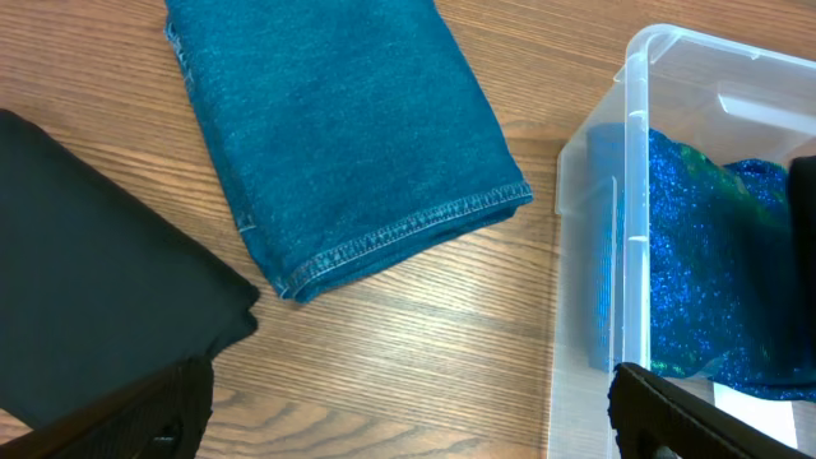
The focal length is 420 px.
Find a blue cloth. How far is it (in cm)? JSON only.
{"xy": [364, 163], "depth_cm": 28.8}
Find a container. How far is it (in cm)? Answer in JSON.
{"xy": [706, 88], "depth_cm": 30.4}
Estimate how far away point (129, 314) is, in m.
0.259
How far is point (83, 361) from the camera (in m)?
0.250
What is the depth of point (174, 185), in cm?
33.0
